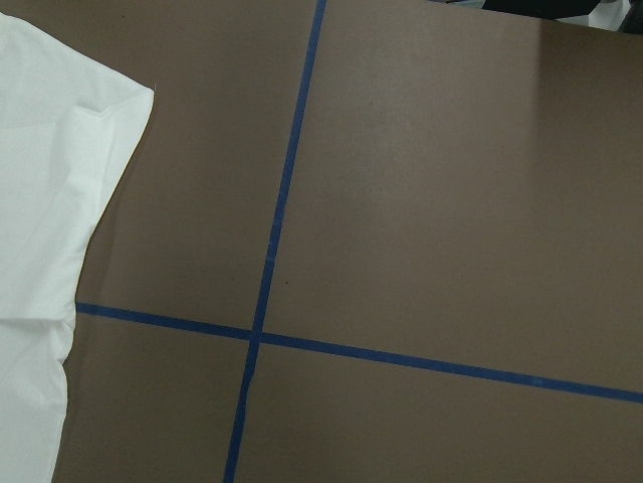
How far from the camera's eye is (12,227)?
46.9 centimetres

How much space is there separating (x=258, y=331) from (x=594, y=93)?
17.58 inches

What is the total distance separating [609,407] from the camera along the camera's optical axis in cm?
45.1

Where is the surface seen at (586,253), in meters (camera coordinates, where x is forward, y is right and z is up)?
(0.479, 0.272, -0.013)

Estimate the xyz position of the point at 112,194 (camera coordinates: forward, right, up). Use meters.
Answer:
(0.480, -0.218, 0.047)

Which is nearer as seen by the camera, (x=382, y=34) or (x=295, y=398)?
(x=295, y=398)

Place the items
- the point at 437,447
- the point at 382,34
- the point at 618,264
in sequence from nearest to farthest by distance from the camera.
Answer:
the point at 437,447 < the point at 618,264 < the point at 382,34

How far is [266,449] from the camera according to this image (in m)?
0.436

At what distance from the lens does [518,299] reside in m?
0.468

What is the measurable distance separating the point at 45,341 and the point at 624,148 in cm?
62.6

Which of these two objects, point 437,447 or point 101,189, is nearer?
point 437,447

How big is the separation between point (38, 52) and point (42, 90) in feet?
0.149

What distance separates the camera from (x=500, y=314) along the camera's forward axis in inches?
18.31

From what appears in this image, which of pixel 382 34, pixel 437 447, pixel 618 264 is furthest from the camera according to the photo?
pixel 382 34

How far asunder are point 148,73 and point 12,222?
0.684 ft

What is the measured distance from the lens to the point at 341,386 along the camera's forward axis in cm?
44.8

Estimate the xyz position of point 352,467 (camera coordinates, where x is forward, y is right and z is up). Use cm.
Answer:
(43.5, 2.7, -21.3)

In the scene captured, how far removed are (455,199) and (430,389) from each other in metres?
0.194

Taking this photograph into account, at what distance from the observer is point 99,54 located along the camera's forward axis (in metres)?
0.509

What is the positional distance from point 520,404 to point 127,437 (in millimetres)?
376

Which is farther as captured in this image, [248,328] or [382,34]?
[382,34]

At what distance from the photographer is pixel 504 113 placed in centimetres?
50.7

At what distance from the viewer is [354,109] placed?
504 millimetres
